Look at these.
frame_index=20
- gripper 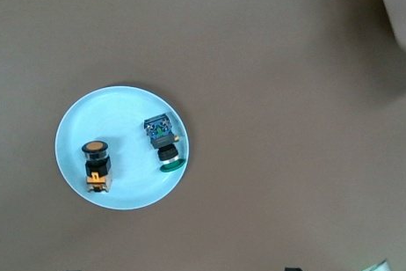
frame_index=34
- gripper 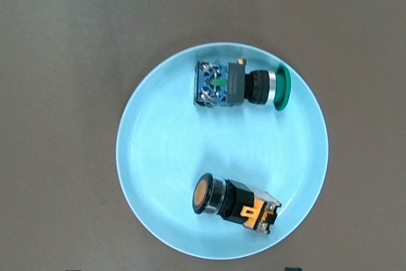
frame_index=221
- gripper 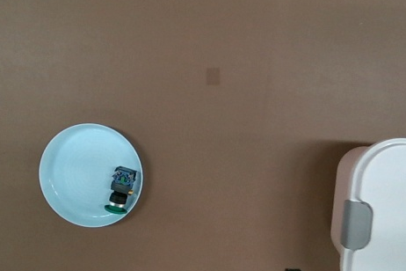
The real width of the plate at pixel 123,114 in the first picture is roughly 19 centimeters.
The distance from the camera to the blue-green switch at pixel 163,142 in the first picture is 47 centimeters.
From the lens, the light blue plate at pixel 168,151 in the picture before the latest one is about 30 centimeters away.
